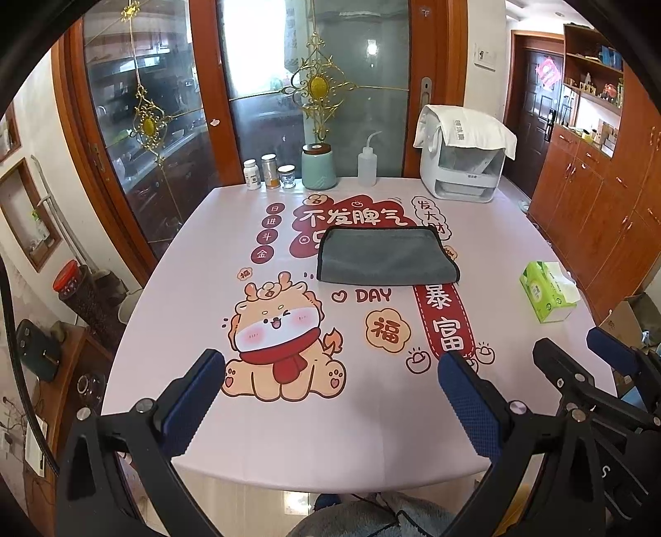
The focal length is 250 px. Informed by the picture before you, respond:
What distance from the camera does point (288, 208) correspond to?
722 millimetres

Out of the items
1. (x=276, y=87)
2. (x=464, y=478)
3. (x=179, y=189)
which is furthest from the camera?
(x=179, y=189)

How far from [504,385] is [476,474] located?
162mm

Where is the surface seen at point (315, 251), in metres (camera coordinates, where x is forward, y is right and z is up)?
(0.584, -0.029, 0.066)

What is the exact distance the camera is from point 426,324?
436 millimetres

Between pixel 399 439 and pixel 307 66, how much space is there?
955mm

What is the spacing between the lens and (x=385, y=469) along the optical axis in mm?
277

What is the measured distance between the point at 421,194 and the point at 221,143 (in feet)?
2.337

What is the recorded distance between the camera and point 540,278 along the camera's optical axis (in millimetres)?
411

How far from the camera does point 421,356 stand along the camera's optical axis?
396 millimetres

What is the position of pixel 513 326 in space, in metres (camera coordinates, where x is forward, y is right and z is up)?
(0.413, 0.378, -0.095)

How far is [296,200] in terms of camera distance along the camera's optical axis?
0.752 meters

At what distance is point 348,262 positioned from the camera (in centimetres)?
52.6

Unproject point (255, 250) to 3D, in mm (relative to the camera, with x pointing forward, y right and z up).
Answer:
(597, -177, 70)

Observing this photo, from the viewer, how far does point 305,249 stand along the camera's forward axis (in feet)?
1.940

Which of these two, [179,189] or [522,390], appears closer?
[522,390]

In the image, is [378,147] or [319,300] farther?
[378,147]

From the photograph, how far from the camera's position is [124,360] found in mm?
392

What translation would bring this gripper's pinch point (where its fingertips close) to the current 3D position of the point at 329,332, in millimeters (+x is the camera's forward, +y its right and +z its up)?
(307, 2, -57)

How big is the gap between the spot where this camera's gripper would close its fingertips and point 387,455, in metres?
0.281

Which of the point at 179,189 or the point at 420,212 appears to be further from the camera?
the point at 179,189

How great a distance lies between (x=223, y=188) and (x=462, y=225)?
82.8cm

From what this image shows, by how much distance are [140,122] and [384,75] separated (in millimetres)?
942

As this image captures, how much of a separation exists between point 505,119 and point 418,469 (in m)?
3.660

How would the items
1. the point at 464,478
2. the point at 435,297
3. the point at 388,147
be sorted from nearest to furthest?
the point at 464,478
the point at 435,297
the point at 388,147

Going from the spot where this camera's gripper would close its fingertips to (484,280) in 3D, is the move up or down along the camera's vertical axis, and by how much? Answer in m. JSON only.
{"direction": "up", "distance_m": 0.033}

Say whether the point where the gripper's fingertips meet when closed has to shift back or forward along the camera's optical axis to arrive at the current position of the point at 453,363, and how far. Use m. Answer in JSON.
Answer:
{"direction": "back", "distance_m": 0.033}
